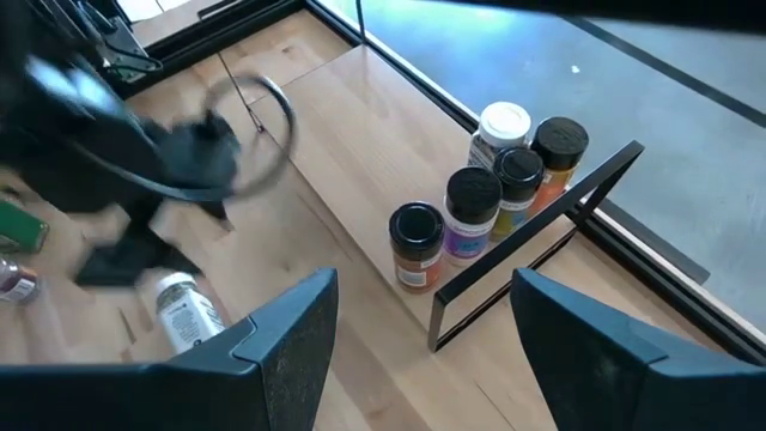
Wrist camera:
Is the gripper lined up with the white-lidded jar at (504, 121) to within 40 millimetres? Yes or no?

No

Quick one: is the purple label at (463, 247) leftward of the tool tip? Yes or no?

No

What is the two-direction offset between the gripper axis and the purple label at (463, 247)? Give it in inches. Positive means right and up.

[2.2, -3.8]

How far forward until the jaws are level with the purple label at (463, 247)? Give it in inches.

9.1

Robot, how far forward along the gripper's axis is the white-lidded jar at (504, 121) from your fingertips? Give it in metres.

0.262

